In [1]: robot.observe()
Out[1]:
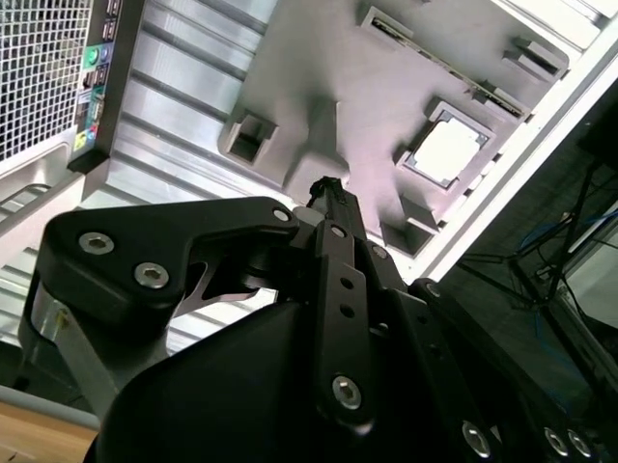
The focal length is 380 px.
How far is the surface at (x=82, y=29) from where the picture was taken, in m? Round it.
0.24

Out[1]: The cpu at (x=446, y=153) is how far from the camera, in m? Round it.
0.32

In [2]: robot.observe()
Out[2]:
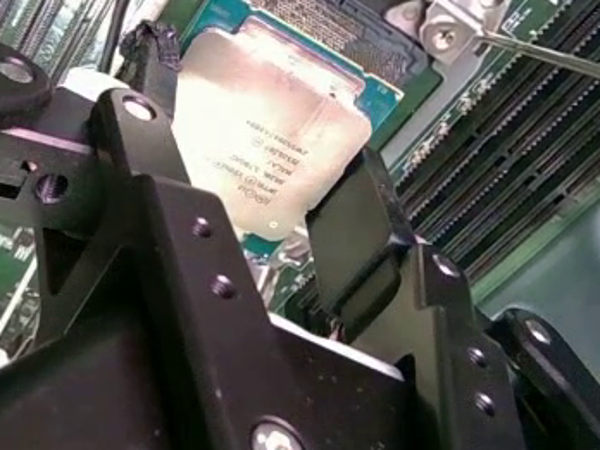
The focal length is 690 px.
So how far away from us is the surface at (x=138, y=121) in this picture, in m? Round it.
0.11

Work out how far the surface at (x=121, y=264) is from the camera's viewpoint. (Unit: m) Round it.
0.09

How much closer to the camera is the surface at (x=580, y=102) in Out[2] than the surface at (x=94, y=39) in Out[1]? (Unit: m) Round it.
0.09

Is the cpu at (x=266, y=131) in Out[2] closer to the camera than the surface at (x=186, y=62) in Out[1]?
Yes

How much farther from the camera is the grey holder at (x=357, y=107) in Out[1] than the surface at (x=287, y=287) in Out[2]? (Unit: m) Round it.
0.11

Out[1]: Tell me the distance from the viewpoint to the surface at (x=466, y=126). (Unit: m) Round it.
0.31

